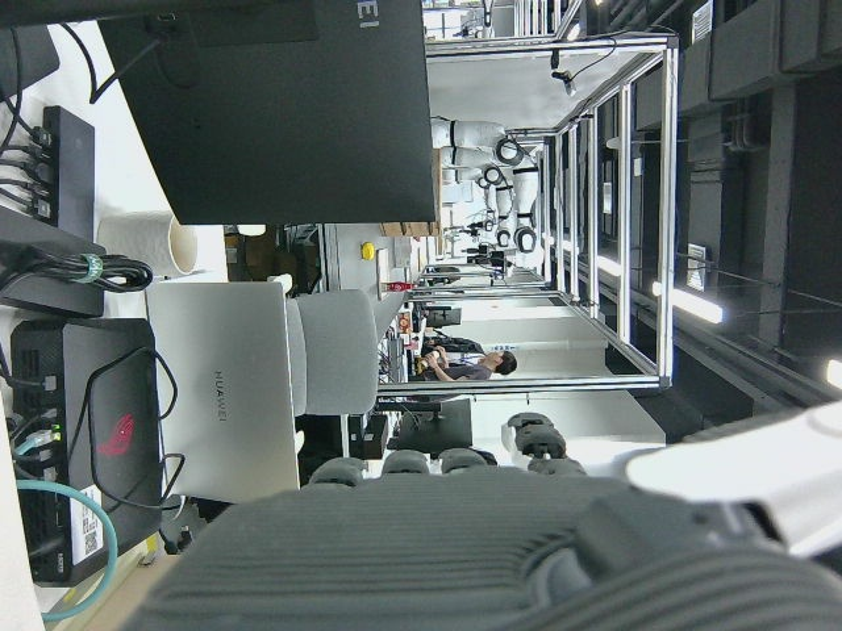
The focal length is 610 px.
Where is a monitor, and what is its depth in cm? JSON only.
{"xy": [290, 105], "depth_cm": 64.3}
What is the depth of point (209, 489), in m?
0.851
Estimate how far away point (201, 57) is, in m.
0.612
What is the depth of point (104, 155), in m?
0.745
